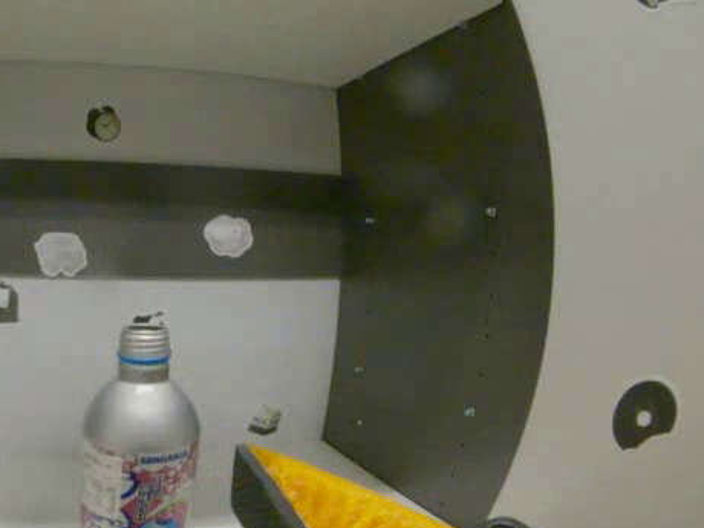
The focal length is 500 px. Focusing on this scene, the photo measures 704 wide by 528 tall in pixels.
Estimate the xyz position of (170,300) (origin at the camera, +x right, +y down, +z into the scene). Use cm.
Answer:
(-16.5, 4.0, 42.6)

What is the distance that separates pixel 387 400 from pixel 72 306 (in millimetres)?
306

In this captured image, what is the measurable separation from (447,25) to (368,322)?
31.0cm

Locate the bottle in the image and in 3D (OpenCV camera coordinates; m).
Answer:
(140, 484), at (-0.088, 0.121, 0.195)

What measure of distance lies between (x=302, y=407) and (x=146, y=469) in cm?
32.9

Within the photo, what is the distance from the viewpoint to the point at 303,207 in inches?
19.55

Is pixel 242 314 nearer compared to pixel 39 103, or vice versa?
pixel 39 103

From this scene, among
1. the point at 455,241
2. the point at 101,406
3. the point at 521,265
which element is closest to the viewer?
the point at 101,406

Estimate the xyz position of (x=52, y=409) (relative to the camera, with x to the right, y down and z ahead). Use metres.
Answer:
(-0.260, 0.161, 0.371)

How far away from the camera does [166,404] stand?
209mm

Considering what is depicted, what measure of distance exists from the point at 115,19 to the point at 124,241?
0.221 meters

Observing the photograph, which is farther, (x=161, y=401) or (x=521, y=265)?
(x=521, y=265)

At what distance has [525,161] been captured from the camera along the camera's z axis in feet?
1.058

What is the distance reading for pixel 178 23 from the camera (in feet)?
1.046

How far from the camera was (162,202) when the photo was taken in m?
0.418

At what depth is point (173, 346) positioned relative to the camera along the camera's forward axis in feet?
1.415

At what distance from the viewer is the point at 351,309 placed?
1.665 ft

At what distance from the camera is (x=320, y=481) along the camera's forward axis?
0.130m
